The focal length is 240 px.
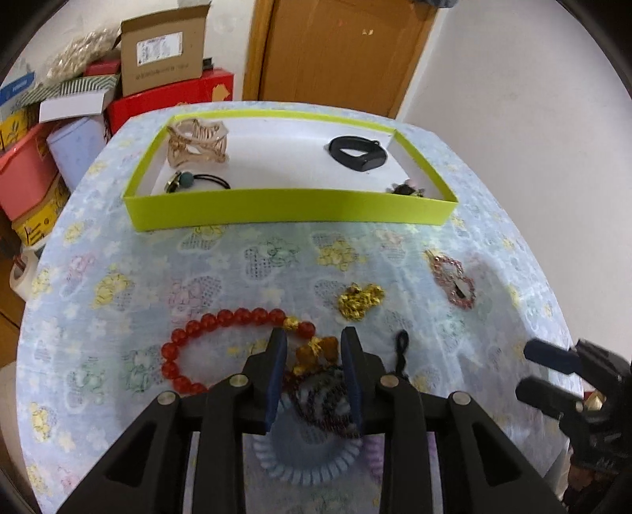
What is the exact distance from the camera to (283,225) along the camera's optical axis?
0.573 ft

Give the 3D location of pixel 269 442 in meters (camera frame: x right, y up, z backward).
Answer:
(-0.021, -0.083, -0.095)

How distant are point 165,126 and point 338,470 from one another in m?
0.31

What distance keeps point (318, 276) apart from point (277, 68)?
0.93 m

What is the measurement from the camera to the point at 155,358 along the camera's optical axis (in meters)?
0.10

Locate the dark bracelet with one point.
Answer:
(326, 399)

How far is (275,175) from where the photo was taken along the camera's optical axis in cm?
20.5

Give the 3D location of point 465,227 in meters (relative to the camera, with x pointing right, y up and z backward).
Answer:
(0.171, 0.049, -0.231)

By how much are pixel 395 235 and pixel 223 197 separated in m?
0.14

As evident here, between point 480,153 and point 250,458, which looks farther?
point 480,153

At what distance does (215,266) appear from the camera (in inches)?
5.69

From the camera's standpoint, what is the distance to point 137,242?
0.462 feet

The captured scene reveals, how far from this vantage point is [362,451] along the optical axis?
3.84 inches

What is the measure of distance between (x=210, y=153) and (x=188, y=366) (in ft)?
0.56

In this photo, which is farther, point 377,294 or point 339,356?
point 377,294

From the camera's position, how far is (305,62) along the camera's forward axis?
2.261 feet

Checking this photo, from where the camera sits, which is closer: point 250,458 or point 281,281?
point 250,458

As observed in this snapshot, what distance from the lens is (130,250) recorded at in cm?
13.6
